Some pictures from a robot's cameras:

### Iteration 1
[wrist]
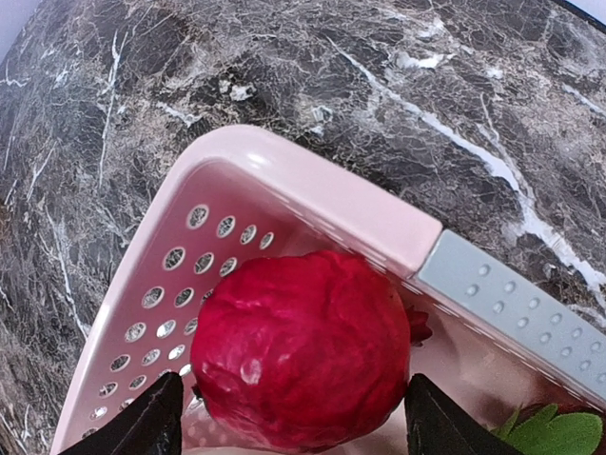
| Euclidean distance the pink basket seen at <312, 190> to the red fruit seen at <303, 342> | 36 millimeters |

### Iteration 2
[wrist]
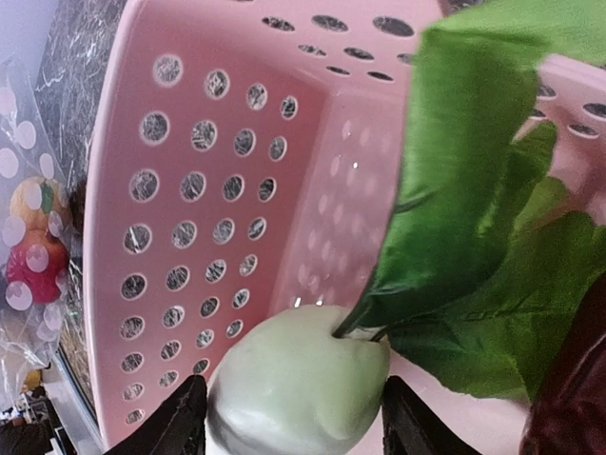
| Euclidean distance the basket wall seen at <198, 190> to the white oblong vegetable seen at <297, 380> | 59 millimeters |
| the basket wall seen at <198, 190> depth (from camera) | 90 millimeters |
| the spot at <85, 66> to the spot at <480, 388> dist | 426 millimeters |
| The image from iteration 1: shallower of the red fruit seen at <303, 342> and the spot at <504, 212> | the red fruit seen at <303, 342> |

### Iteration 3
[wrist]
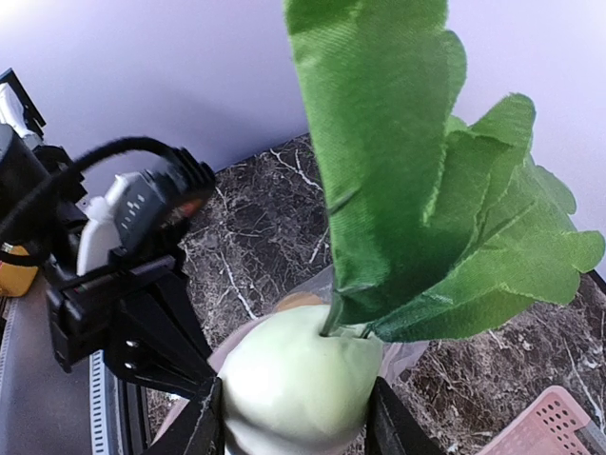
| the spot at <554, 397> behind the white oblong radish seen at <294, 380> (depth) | 156 millimeters |
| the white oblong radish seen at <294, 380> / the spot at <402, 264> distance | 40 millimeters |
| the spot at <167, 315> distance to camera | 164 millimeters |
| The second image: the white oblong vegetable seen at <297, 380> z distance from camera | 75 millimeters |
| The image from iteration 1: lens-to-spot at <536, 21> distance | 132 millimeters |
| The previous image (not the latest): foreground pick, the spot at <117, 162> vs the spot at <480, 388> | the spot at <117, 162> |
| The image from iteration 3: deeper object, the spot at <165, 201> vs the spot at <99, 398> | the spot at <99, 398> |
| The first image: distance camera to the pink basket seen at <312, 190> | 69 millimeters |
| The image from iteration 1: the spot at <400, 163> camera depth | 147 millimeters |
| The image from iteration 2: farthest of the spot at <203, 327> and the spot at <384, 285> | the spot at <203, 327> |
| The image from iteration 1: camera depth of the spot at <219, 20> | 199 millimeters |
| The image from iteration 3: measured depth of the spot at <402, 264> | 74 millimeters |
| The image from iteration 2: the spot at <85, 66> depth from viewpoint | 279 millimeters |
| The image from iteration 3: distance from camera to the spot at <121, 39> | 518 millimeters |
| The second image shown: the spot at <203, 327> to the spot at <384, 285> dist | 68 millimeters |
